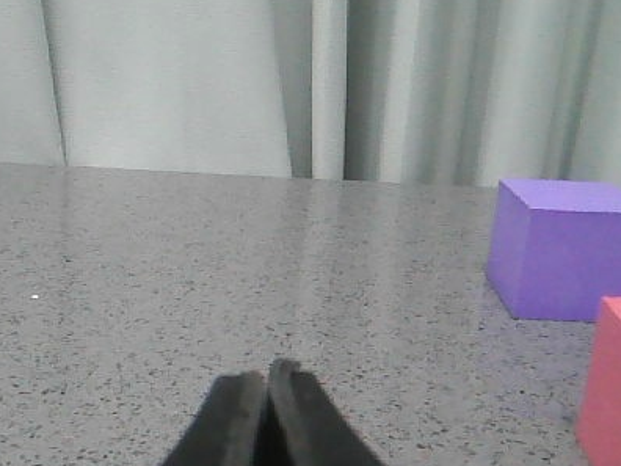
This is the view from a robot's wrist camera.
From the camera, how far is the spot at (574,352)?
0.371 m
Compare the depth of the spot at (620,168) and the spot at (573,371). Which is farther?
the spot at (620,168)
0.46 m: is the spot at (546,110) farther than that from the camera? Answer yes or no.
yes
depth from camera for the spot at (490,3)
0.653 m
Between the spot at (574,352) and the spot at (546,110), how far is it?
0.338 m
